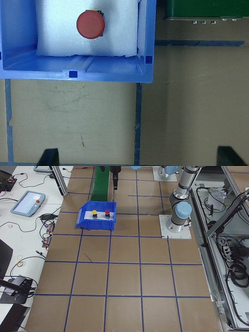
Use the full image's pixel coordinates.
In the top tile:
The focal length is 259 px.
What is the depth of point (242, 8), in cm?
37.7
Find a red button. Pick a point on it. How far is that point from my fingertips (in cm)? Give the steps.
Where the fingertips would meet: pixel (135, 154), depth ≈ 16.0 cm
Red button: pixel (90, 24), depth ≈ 34.3 cm
Forward = object depth − fingertip depth = 34.3 − 16.0 = 18.3 cm
Right of the fingertips ≈ -4.6 cm
Down from the fingertips ≈ -10.7 cm
Straight-line distance = √(forward² + right² + down²) = √(18.3² + (-4.6)² + (-10.7)²) = 21.7 cm
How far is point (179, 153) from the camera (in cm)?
48.8
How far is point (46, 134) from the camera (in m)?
0.484
